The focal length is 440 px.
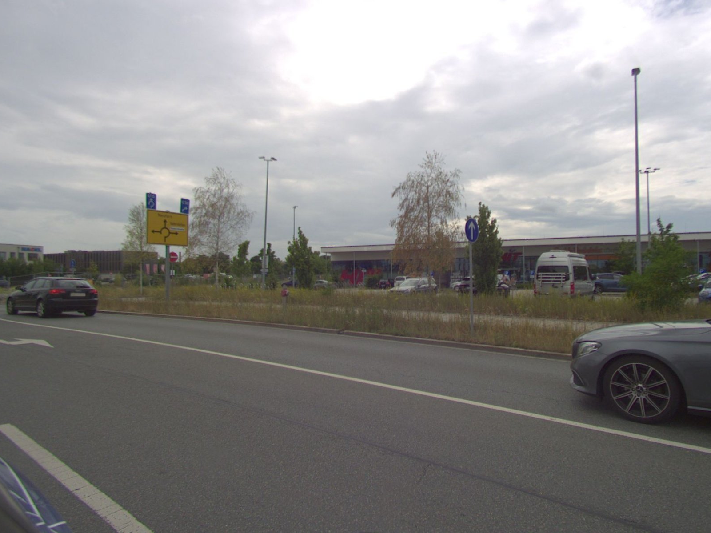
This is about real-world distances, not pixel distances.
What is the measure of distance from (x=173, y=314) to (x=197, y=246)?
11259mm

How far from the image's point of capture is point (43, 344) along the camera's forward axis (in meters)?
9.64

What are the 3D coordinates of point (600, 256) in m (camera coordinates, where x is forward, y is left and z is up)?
(57.75, -32.66, 1.34)

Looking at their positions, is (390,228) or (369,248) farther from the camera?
(369,248)

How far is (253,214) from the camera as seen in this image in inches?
1131

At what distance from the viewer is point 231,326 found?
1354 centimetres

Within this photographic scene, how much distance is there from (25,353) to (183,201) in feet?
39.8

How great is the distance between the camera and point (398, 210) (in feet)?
64.5

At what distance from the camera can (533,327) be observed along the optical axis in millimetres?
10892

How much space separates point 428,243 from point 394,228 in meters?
1.98

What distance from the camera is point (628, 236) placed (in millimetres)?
52479

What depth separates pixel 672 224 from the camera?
99.1 ft

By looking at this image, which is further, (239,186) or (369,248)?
(369,248)

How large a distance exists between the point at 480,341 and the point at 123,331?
365 inches

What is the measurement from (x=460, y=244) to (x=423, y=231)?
2.00 m

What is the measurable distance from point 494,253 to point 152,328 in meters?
16.2

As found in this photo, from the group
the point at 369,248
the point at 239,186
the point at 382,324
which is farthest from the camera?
the point at 369,248

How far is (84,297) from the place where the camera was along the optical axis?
15855mm

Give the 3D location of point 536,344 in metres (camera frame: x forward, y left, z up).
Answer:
(8.47, -3.52, -1.48)

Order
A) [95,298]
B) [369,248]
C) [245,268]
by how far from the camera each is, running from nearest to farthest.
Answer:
1. [95,298]
2. [245,268]
3. [369,248]

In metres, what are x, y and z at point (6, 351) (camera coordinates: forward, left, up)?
(8.65, 6.58, -1.56)

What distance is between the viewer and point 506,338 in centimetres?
953

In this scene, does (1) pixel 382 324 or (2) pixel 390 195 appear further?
(2) pixel 390 195
